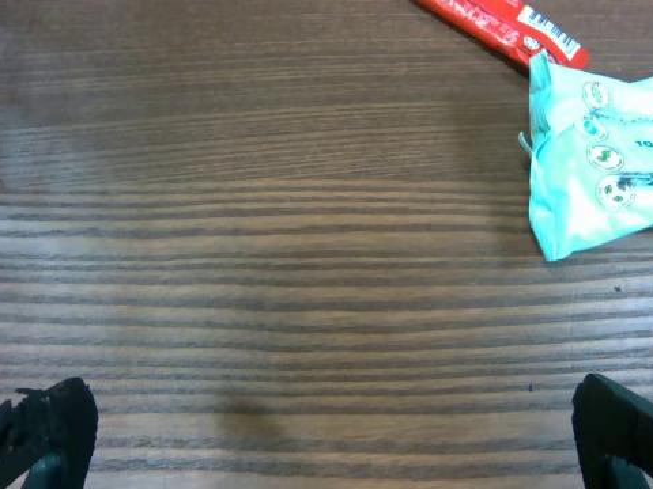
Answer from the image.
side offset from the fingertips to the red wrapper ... Right 7.2 cm
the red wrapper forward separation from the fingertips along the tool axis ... 16.0 cm
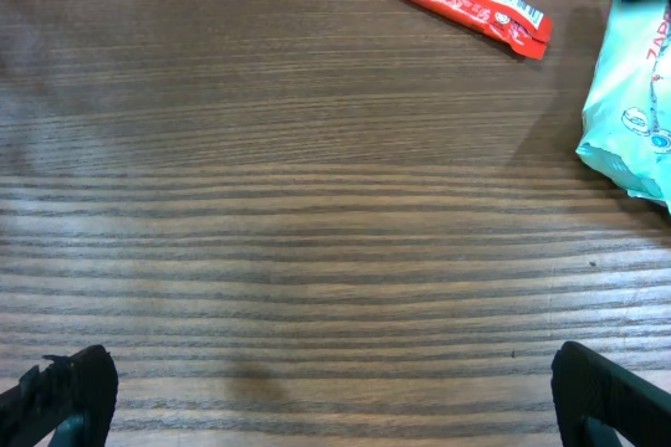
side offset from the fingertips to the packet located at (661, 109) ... Right 14.2 cm
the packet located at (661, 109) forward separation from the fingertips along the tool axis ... 11.2 cm
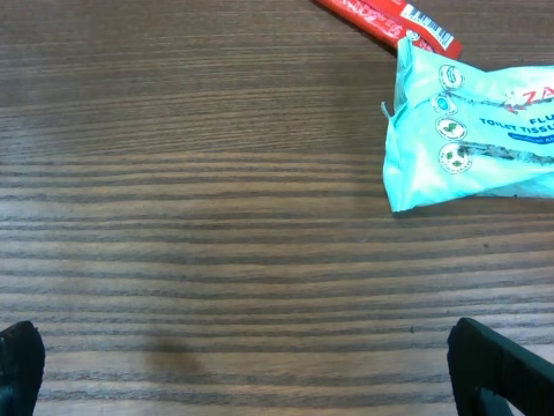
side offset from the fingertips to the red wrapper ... Right 7.4 cm
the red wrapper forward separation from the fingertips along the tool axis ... 16.0 cm
